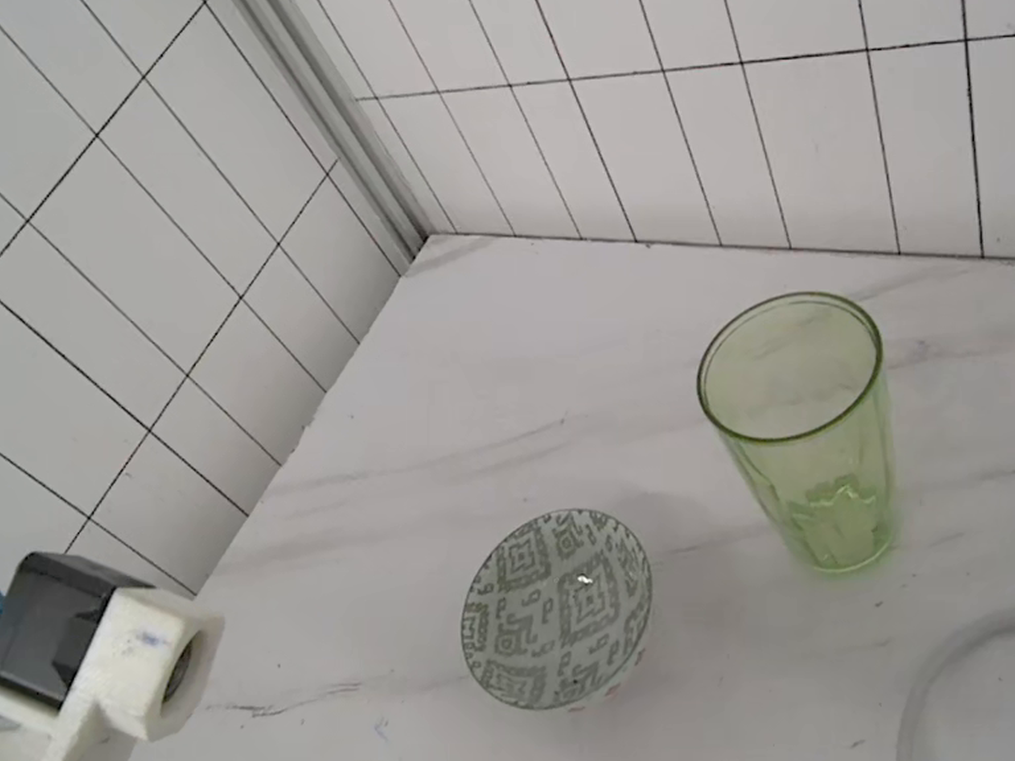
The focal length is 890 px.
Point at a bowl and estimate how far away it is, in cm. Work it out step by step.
Pixel: (555, 603)
Opposite edges: (463, 609), (649, 609)
Size in the image = 649 - 463 = 186 px
Actual size ≈ 11.1 cm
Distance from the camera = focal length · actual size / size in the image = 890 · 11.1 / 186 = 53.1 cm
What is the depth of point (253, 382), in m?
0.788
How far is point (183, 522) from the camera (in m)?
0.758
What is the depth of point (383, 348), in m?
0.812
